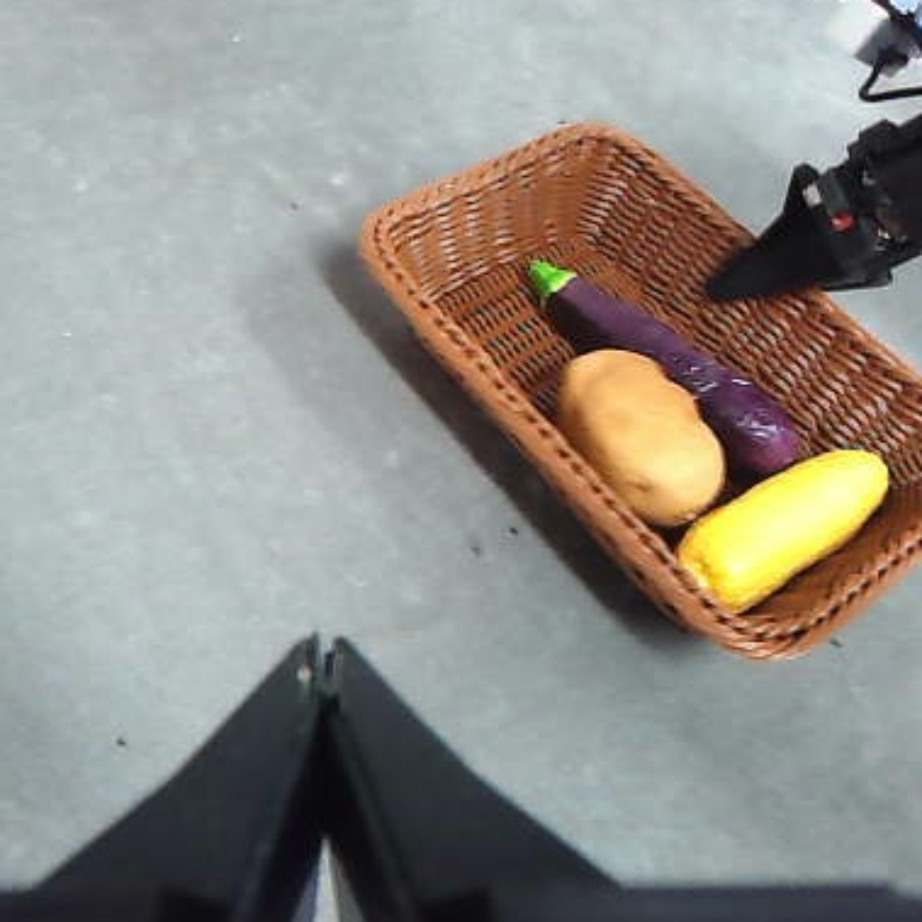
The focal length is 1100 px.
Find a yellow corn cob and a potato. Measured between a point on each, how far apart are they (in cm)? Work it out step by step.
Yellow corn cob: at (784, 526), depth ≈ 49.5 cm
Potato: at (643, 439), depth ≈ 50.7 cm
Gap in the image plane ≈ 7.1 cm
Depth gap = 50.7 - 49.5 = 1.2 cm
Distance = √(gap in the image plane² + depth gap²) = √(7.1² + 1.2²) = 7.2 cm
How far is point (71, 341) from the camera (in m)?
0.556
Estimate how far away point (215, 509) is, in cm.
51.3
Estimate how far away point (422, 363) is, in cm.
59.4
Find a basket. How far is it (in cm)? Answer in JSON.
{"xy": [487, 242], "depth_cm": 61.1}
